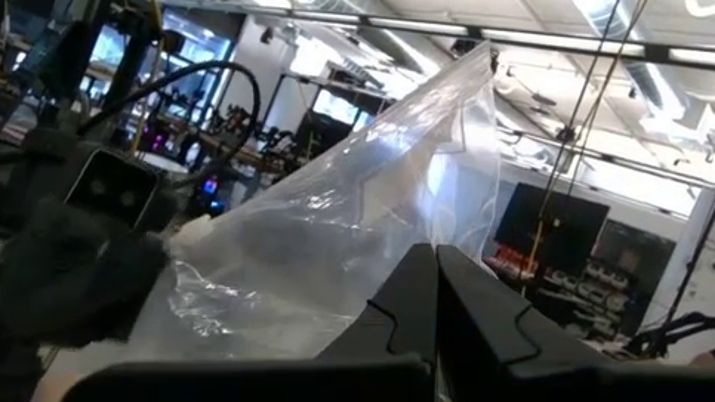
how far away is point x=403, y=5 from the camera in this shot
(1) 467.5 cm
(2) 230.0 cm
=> 1
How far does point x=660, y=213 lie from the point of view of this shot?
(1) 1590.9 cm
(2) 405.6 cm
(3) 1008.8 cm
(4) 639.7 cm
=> 2
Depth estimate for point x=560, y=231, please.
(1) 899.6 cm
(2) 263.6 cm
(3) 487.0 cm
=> 2
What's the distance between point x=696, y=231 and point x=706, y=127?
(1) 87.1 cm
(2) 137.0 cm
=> 1
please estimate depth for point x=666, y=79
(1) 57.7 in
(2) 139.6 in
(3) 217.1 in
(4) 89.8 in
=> 2
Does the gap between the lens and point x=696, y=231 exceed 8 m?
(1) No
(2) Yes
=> 1
